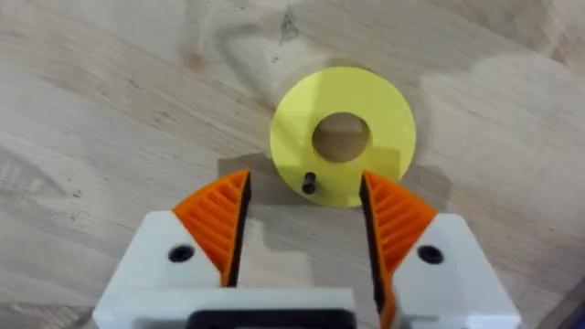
How far away does point (125,107) sit from the point where this was shot? In centimetres, please. Tell me briefly.
Answer:
Along the camera's viewing axis, point (125,107) is 22.2 cm out.
Please tell me the depth of the small dark screw at (309,183) as seen from the camera. In centimetres, please. Tell me briefly.
Answer:
The estimated depth of the small dark screw at (309,183) from the camera is 20.4 cm.
Which of point (366,296) or point (480,68) is the shorter distance from the camera? Tell me briefly.
Answer:
Measured from the camera, the closer of point (366,296) and point (480,68) is point (480,68).
how far away is point (309,104) from the camera in this shot
In centimetres, please. Tell me briefly.
Answer:
From the viewpoint of this photo, point (309,104) is 20.0 cm away.
Please compare point (324,30) and point (324,210) and say which is nearer to the camera. Tell me briefly.
Answer:
Weighing point (324,30) against point (324,210) for camera distance, the nearer is point (324,30).
How far is the small dark screw at (309,183) from point (366,296)? In centimetres, please. Tell me briefly.
Answer:
As the crow flies, the small dark screw at (309,183) to point (366,296) is 11.9 cm.
